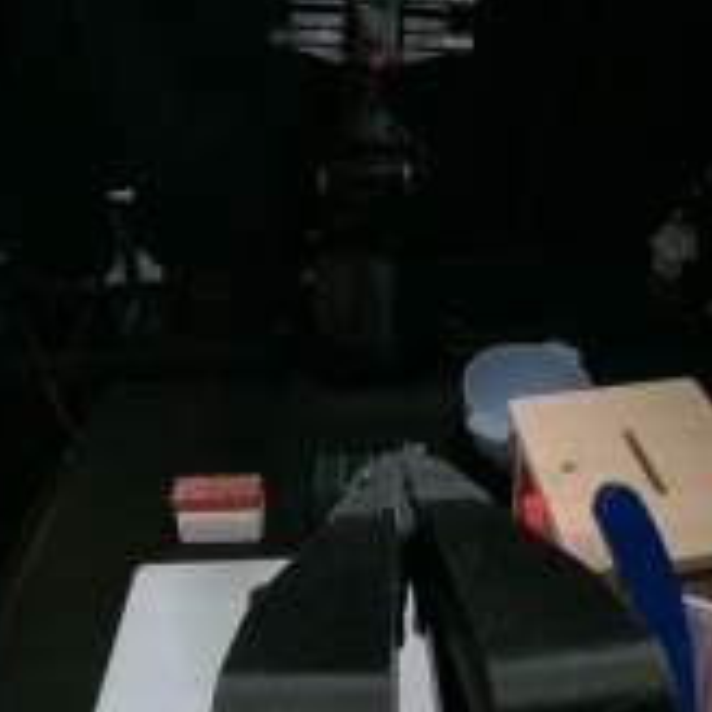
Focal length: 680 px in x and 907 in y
Query: Measure the straight-line distance from pixel (297,497) to pixel (49,271). Use meters. Roughly is fine. Format: JSON
Result: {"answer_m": 0.54}
Query: Estimate the camera's range to pixel (49,271). Use meters. Roughly is fine. Format: JSON
Result: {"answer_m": 0.96}
Query: How far into the scene is pixel (453,193), counting from the camera, in meters? Roughly is fine. Format: JSON
Result: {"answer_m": 0.92}
